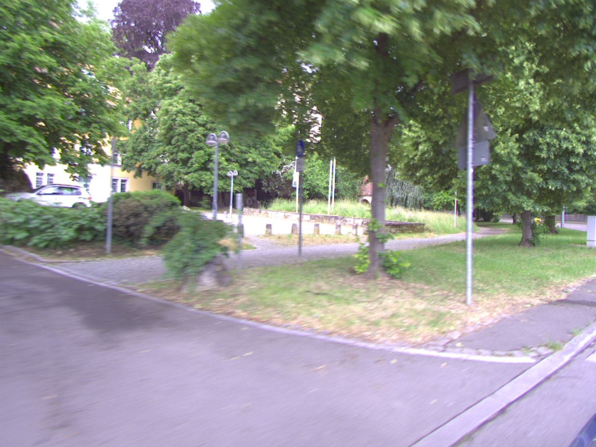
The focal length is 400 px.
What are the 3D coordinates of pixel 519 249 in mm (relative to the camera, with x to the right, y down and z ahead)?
(7356, 815, 13531)

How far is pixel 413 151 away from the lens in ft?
49.3

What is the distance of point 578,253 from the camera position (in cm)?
1344

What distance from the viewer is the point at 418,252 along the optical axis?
1223 centimetres

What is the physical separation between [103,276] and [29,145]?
585 inches

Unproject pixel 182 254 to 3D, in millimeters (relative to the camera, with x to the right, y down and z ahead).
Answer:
(-1726, 452, 5983)

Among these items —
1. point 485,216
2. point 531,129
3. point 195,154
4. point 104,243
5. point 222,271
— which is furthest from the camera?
point 485,216

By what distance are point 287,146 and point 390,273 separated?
4.38 m

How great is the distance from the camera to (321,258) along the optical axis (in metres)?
10.1

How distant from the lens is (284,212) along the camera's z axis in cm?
3431

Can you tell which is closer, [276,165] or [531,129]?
[531,129]

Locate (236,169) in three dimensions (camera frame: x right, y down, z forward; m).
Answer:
(-4.74, -4.00, 30.95)

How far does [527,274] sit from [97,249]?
9803mm

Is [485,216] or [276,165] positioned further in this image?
[485,216]

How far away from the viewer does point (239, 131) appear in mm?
6361

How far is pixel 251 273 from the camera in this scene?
775 centimetres

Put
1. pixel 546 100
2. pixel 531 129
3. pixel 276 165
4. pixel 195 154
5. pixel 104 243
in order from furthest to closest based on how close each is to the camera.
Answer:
pixel 276 165
pixel 195 154
pixel 531 129
pixel 104 243
pixel 546 100

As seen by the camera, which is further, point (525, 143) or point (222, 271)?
point (525, 143)

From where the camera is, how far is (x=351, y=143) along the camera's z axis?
36.4 feet

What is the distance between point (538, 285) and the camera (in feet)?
25.1

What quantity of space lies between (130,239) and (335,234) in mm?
9691

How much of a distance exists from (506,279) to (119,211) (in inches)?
362

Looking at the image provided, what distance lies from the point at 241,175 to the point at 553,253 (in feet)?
97.1
